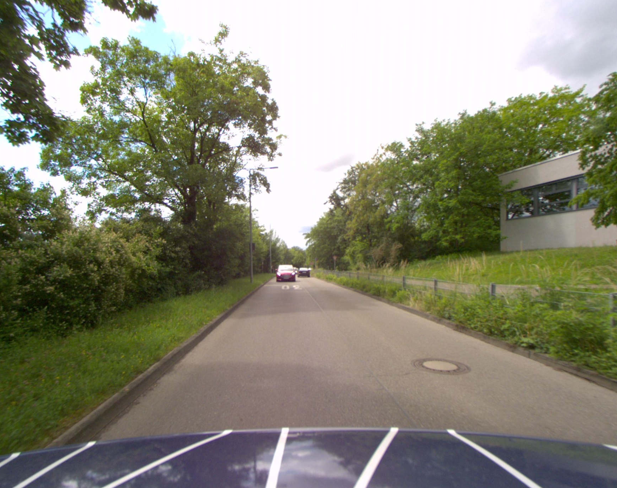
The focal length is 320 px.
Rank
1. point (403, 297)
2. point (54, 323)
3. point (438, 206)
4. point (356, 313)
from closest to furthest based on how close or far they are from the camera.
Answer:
point (54, 323) < point (356, 313) < point (403, 297) < point (438, 206)

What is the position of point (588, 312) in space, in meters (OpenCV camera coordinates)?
(4.11, 1.03, 5.03)

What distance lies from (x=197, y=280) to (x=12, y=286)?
32.0ft

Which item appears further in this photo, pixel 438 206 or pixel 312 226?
pixel 312 226

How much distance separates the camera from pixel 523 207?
3138cm

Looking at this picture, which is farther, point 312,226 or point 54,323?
point 312,226

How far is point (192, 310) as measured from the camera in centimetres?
931

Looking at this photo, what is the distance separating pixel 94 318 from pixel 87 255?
1444mm

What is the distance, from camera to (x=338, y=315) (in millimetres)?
10096

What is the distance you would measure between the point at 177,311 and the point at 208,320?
0.98 metres

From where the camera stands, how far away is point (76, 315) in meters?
6.10

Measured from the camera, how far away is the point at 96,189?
16.1 metres

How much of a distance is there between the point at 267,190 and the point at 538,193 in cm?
2613

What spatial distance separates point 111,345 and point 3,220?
11.9ft

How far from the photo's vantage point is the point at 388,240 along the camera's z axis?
125 feet

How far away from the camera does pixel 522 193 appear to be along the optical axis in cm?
3139

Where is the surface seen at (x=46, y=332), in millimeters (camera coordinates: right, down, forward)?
(-5113, 1713, 5808)

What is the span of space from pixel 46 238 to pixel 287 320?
638cm

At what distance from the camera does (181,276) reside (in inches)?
518

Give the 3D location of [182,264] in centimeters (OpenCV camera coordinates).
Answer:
(-580, 98, 1431)

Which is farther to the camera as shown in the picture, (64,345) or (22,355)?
(64,345)

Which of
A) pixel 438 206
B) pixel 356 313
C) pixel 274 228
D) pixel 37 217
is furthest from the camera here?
pixel 274 228

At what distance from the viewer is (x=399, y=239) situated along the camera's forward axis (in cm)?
4133
